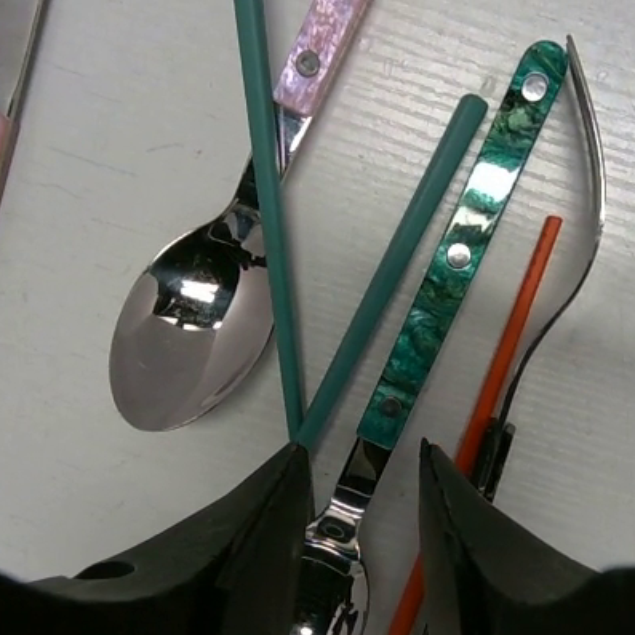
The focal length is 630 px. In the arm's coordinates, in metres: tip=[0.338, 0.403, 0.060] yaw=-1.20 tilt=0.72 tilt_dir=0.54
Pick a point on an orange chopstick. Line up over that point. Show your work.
Orange chopstick: pixel (408, 608)
Going straight down, the gripper lands at: (383, 428)
Gap right in the image ≈ 0.007 m
Gap up in the image ≈ -0.062 m
Image right, in the arm's axes = (cos(yaw), sin(yaw)) = (cos(-1.20), sin(-1.20)) = (0.362, -0.932)
Image up, in the arm's axes = (-sin(yaw), cos(yaw)) = (0.932, 0.362)
Move = gap right · image right + gap up · image up = 0.007 · (0.362, -0.932) + (-0.062) · (0.932, 0.362) = (-0.055, -0.029) m
New position = tip + move = (0.338, 0.403) + (-0.055, -0.029) = (0.283, 0.374) m
Length of the move = √((-0.055)² + (-0.029)²) = 0.062 m
Lined up already (within 0.02 m)? 0.062 ≥ 0.02, so no
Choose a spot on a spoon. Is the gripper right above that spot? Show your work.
Spoon: pixel (333, 592)
Going straight down, the gripper lands at: (383, 428)
Gap right in the image ≈ -0.014 m
Gap up in the image ≈ -0.050 m
Image right, in the arm's axes = (cos(yaw), sin(yaw)) = (cos(-1.20), sin(-1.20)) = (0.362, -0.932)
Image up, in the arm's axes = (-sin(yaw), cos(yaw)) = (0.932, 0.362)
Move = gap right · image right + gap up · image up = -0.014 · (0.362, -0.932) + (-0.050) · (0.932, 0.362) = (-0.052, -0.005) m
New position = tip + move = (0.338, 0.403) + (-0.052, -0.005) = (0.286, 0.398) m
Length of the move = √((-0.052)² + (-0.005)²) = 0.052 m
Lined up (within 0.02 m)? 0.052 ≥ 0.02, so no
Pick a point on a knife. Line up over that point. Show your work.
Knife: pixel (7, 24)
Going straight down, the gripper lands at: (383, 428)
Gap right in the image ≈ -0.110 m
Gap up in the image ≈ 0.114 m
Image right, in the arm's axes = (cos(yaw), sin(yaw)) = (cos(-1.20), sin(-1.20)) = (0.362, -0.932)
Image up, in the arm's axes = (-sin(yaw), cos(yaw)) = (0.932, 0.362)
Move = gap right · image right + gap up · image up = -0.110 · (0.362, -0.932) + 0.114 · (0.932, 0.362) = (0.066, 0.144) m
New position = tip + move = (0.338, 0.403) + (0.066, 0.144) = (0.404, 0.547) m
Length of the move = √(0.066² + 0.144²) = 0.158 m
Lined up already (within 0.02 m)? 0.158 ≥ 0.02, so no
